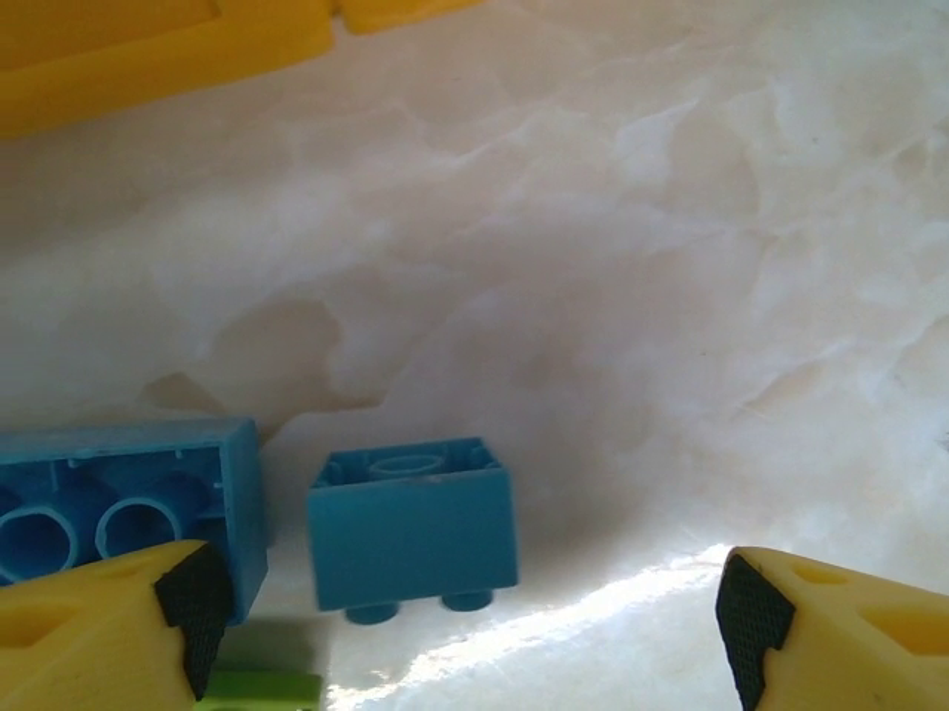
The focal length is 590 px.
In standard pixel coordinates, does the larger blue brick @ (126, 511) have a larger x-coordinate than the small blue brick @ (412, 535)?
no

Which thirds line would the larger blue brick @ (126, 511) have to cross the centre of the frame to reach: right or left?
right

